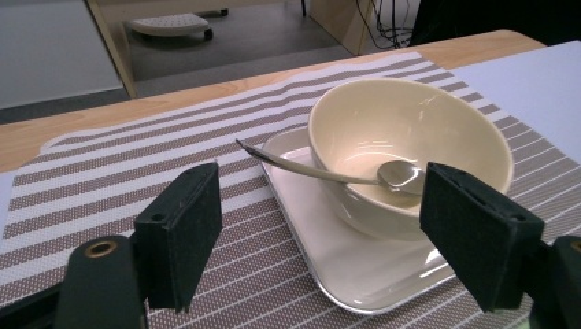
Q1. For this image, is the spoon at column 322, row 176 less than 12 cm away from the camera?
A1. no

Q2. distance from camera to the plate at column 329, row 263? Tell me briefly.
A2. The camera is 19.1 cm from the plate at column 329, row 263.

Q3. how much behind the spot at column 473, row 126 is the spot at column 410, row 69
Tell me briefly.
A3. It's 16.6 cm farther away.

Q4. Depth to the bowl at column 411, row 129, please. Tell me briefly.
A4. Close to 22.9 cm.

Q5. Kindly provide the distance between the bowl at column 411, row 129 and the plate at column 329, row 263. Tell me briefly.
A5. Looks like 12.0 cm.

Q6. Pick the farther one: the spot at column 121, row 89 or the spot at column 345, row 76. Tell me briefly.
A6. That would be the spot at column 121, row 89.

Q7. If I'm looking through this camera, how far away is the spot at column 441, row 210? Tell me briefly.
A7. Depth: 9.0 cm.

